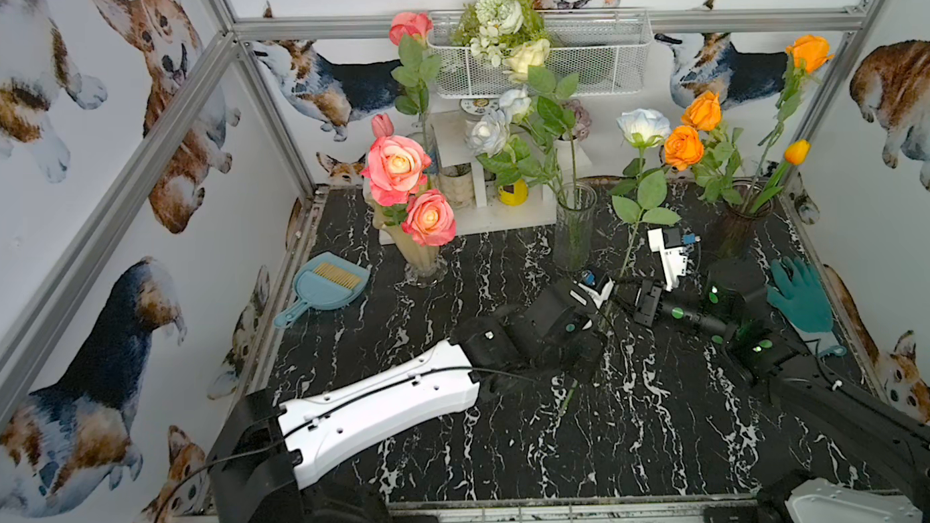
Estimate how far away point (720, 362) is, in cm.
64.9
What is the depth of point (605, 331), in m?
0.984
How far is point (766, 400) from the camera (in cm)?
60.3
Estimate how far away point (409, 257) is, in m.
0.991
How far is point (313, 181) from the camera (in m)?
1.256
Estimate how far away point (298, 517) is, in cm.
43.4
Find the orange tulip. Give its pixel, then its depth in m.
(797, 151), 0.857 m
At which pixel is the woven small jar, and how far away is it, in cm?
(456, 181), 113.6 cm
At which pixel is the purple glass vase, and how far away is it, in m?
(738, 219), 0.918 m
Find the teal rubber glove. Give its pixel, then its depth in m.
(797, 280), 1.037 m
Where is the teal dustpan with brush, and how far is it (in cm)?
(326, 281), 104.6 cm
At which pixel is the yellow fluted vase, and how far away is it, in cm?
(424, 268), 104.0 cm
